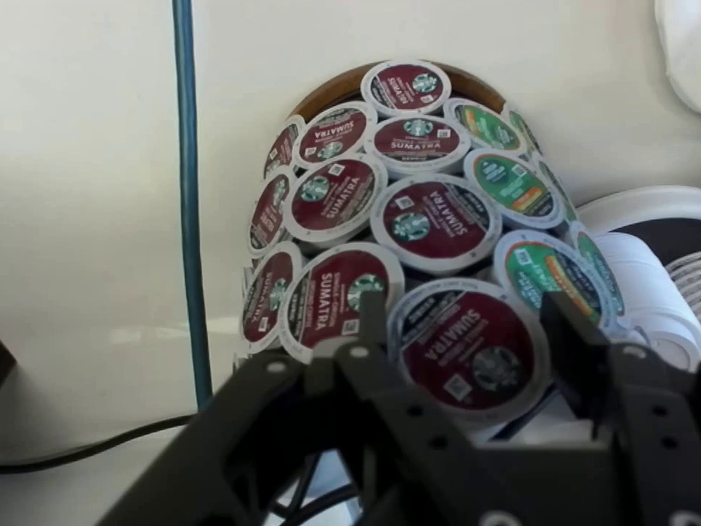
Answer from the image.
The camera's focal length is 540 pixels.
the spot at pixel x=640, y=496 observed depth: 7.3 centimeters
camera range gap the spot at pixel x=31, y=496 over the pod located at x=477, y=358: 46.9 centimeters
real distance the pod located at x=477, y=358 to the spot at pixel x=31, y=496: 66.3 centimeters
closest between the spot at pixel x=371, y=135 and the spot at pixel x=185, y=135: the spot at pixel x=371, y=135
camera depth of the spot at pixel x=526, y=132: 32.4 centimeters
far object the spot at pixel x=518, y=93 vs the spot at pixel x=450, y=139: the spot at pixel x=518, y=93
